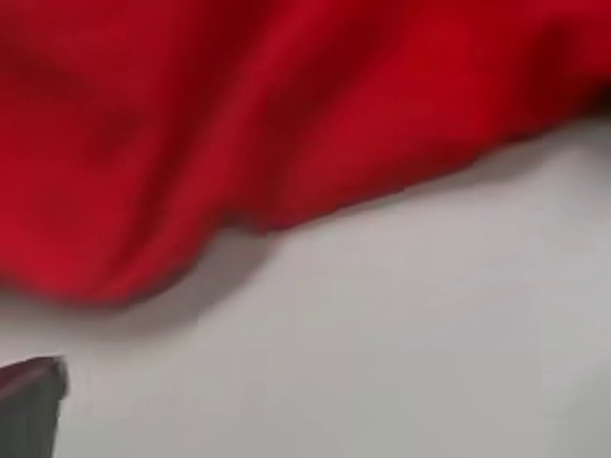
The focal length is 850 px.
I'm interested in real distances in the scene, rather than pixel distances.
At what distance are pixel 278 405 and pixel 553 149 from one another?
6.9 cm

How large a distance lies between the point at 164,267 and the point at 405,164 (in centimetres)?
4.9

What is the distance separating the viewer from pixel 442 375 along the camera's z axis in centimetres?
13.6

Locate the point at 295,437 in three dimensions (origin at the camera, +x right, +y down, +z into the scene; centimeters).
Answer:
(-0.2, 3.5, 13.8)

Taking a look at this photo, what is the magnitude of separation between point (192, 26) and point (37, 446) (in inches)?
3.82

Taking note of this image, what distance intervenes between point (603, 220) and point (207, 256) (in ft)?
0.25

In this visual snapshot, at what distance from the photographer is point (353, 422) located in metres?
0.14

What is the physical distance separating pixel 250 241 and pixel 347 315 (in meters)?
0.03

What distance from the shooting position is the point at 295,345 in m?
0.15

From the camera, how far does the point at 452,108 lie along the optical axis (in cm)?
16.0

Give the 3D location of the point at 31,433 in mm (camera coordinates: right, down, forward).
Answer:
(-29, 22, 86)

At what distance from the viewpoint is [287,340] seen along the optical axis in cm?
15.2

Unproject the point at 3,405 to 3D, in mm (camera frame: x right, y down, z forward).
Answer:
(-30, 17, 79)

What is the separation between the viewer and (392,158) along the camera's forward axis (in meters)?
0.16

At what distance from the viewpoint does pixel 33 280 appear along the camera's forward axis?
0.16 meters

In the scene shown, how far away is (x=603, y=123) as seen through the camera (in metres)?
0.16

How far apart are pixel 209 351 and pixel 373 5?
0.08m

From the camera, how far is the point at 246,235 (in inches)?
6.70
